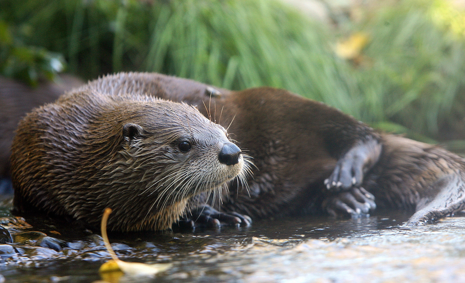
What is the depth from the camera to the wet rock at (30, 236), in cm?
385.0
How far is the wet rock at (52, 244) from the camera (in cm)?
383.8
